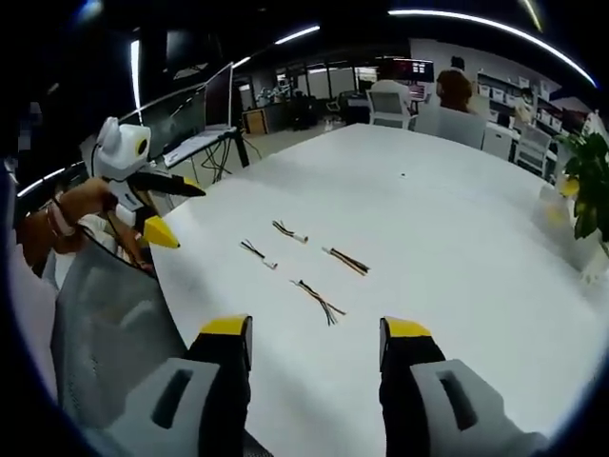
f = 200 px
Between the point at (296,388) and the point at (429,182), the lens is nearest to the point at (296,388).
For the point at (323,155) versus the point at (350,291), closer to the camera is the point at (350,291).
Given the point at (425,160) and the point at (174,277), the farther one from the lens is the point at (425,160).
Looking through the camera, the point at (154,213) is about 19 centimeters away.
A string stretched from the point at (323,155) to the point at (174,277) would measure 58 centimeters.
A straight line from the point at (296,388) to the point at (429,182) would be 52 centimeters long.
